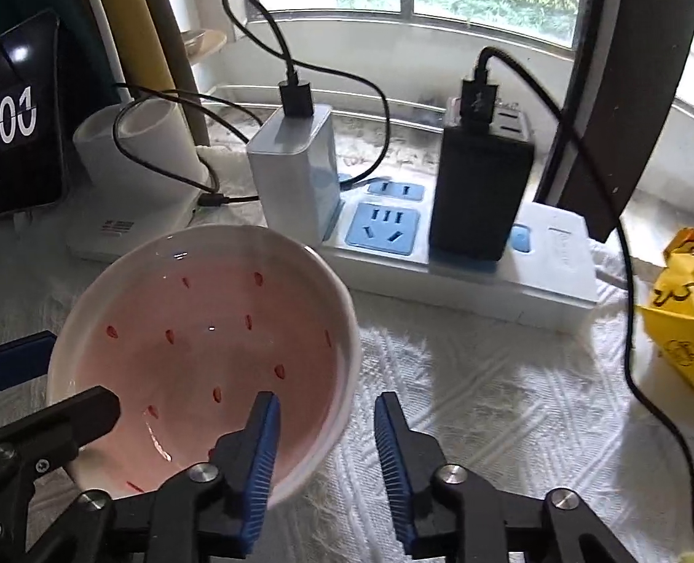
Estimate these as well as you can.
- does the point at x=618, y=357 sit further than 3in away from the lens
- yes
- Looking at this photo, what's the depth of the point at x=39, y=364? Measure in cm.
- approx. 11.7cm
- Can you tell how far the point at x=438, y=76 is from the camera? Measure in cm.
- approx. 142.1cm
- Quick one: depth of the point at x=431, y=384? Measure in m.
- approx. 0.165m
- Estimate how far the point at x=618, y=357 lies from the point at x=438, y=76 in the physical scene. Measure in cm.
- approx. 157.7cm
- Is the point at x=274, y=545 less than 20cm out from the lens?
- yes
